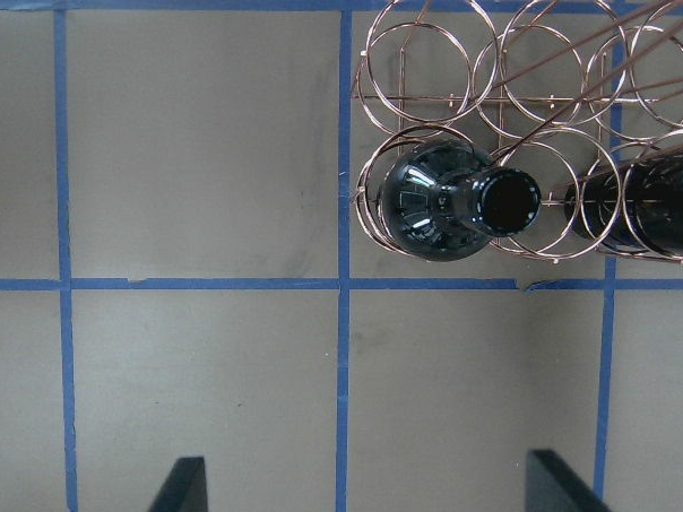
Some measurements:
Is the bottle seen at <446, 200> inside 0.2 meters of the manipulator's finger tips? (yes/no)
Yes.
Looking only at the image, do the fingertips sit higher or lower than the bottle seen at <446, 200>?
Lower.
